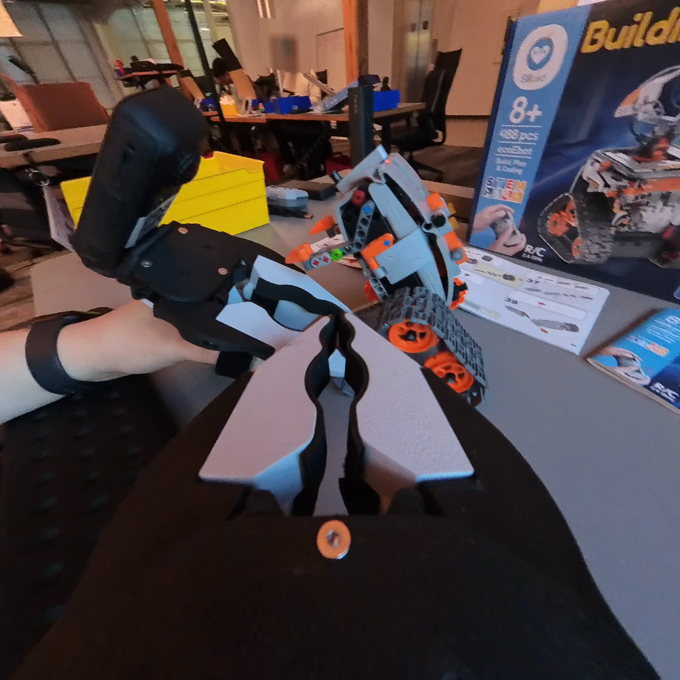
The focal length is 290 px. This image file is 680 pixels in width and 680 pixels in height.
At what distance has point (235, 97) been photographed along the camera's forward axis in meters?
3.09

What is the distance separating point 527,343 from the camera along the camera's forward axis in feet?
0.87

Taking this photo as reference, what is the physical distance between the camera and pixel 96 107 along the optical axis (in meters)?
2.00

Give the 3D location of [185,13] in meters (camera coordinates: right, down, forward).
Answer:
(-2.628, -5.540, 4.871)

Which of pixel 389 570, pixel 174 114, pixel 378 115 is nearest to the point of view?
pixel 389 570

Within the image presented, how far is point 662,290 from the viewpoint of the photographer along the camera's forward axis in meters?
0.29

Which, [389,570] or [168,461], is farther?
[168,461]

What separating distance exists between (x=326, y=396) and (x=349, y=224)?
0.13 metres

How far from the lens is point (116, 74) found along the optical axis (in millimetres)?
4513

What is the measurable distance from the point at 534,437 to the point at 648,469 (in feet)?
0.20

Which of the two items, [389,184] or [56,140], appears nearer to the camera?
[389,184]

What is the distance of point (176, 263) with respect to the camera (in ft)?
0.59

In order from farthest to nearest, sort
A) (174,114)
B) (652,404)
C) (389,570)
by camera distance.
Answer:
(652,404) → (174,114) → (389,570)

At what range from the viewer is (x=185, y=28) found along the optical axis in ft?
16.12

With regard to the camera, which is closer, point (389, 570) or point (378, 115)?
point (389, 570)

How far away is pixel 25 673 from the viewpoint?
0.04 metres

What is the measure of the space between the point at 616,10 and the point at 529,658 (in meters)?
0.41

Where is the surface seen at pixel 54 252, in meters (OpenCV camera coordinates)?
(-2.328, -0.712, 2.334)

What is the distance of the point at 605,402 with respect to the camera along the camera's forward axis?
21.5 centimetres

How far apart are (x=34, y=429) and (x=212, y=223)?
0.38m

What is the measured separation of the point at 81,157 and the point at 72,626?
1766 mm

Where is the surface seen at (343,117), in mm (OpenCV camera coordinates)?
(23, -1529, 1981)

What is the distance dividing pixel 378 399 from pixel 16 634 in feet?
0.65
